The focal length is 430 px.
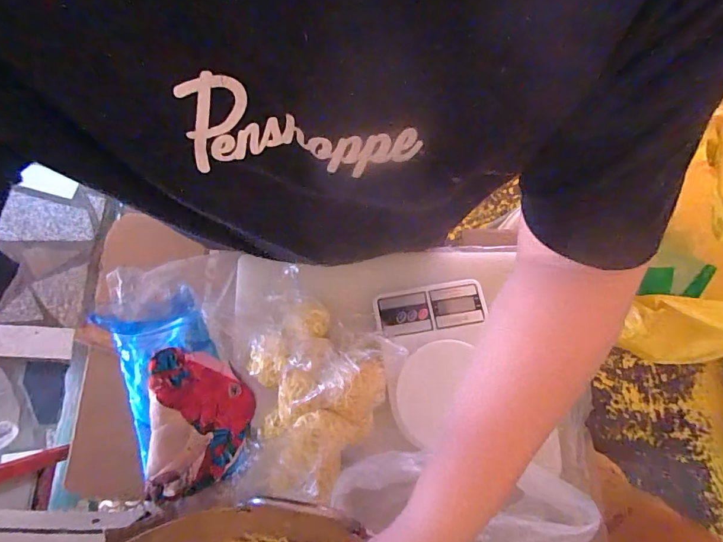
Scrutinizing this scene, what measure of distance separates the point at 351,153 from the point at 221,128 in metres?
0.08

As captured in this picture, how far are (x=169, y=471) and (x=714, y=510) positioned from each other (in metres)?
1.53

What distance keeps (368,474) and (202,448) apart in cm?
21.8

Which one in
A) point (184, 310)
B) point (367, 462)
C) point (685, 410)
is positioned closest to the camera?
point (367, 462)

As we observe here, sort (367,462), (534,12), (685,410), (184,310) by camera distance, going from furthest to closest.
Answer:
(685,410) > (184,310) > (367,462) > (534,12)

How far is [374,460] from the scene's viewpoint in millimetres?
515

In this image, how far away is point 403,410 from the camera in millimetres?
554

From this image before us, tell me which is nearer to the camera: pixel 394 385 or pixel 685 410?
pixel 394 385

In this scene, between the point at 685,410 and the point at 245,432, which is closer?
the point at 245,432

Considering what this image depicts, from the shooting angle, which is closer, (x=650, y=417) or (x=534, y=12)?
(x=534, y=12)

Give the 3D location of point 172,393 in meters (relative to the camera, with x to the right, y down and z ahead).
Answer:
(-0.239, 0.155, 0.550)

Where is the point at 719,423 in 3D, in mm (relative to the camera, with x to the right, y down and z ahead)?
(1076, 457, 1283)

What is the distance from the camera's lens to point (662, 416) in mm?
1346

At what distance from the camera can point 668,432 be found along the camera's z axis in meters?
1.35

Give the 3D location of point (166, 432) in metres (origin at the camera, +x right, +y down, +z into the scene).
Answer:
(-0.246, 0.204, 0.550)

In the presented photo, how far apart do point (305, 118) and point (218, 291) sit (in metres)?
0.42

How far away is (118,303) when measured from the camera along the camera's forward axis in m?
0.59

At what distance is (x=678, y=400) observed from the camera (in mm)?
1342

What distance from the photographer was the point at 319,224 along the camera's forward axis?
0.40 m

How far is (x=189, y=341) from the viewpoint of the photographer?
56.5 cm

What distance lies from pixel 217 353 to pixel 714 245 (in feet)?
2.15

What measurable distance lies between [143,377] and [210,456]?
5.35 inches

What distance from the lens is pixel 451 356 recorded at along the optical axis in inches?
22.81
